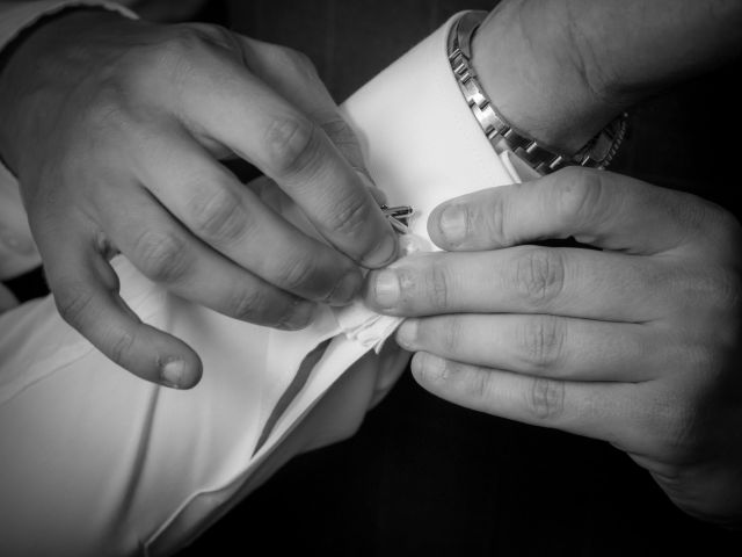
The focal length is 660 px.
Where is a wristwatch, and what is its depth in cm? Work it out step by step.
Location: (510, 134)
Endpoints: (448, 55), (603, 168)
Apparent size = √((603 - 448)² + (168 - 55)²) = 192 px
Actual size ≈ 6.0 cm
Distance from the camera = focal length · actual size / apparent size = 660 · 6.0 / 192 = 20.6 cm
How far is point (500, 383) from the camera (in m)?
0.202
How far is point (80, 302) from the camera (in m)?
0.193
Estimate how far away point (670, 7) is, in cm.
16.5
